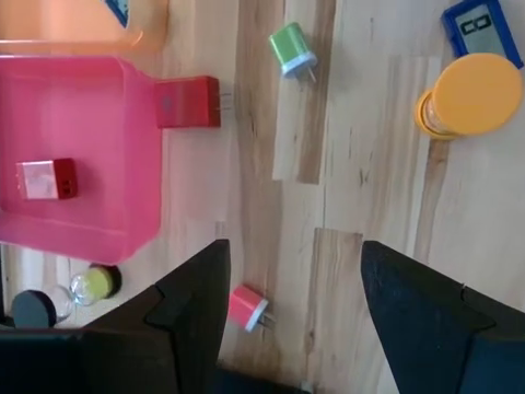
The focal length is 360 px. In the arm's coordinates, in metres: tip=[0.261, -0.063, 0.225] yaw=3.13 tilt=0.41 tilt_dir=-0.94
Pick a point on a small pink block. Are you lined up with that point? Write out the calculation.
Small pink block: pixel (249, 306)
Going straight down, the gripper lands at: (335, 216)
Error right in the picture ≈ -0.078 m
Error up in the picture ≈ -0.086 m
Picture right, in the arm's axes = (cos(yaw), sin(yaw)) = (cos(3.13), sin(3.13)) = (-1.000, 0.012)
Picture up, in the arm's axes = (-sin(yaw), cos(yaw)) = (-0.012, -1.000)
Move = error right × picture right + error up × picture up = -0.078 × (-1.000, 0.012) + (-0.086) × (-0.012, -1.000) = (0.079, 0.085) m
Target = tip + move = (0.261, -0.063) + (0.079, 0.085) = (0.340, 0.022) m
Distance to move = √(0.079² + 0.085²) = 0.116 m
Lined up (within 0.02 m)? 0.116 ≥ 0.02, so no
